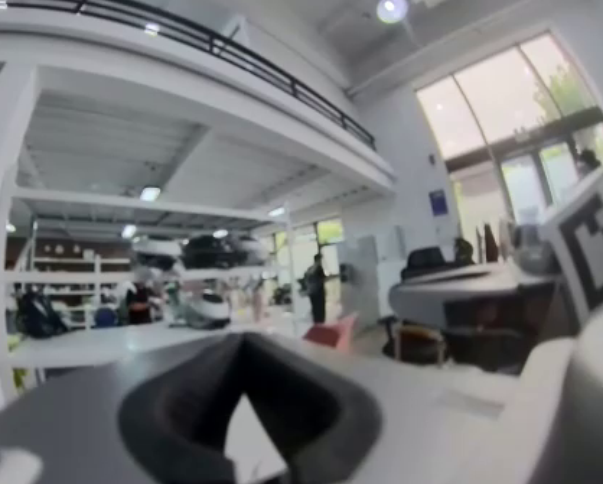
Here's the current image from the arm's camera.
Could you check which is nearer to the camera, the point at (182, 104) or the point at (95, 159)?

point at (182, 104)

the depth at the point at (357, 228)? In cm, please. Leave out the unit.

483

what depth is the point at (194, 224) at
In cm, please. Leave out the unit.

175

what is distance of the point at (371, 255) to the camera
In cm, please. Leave out the unit.

428

What is the depth value of the point at (67, 201)? In cm, please. Leave out the unit.

66

Report the depth value at the point at (94, 87). In cm, please. Leave out the unit.

74

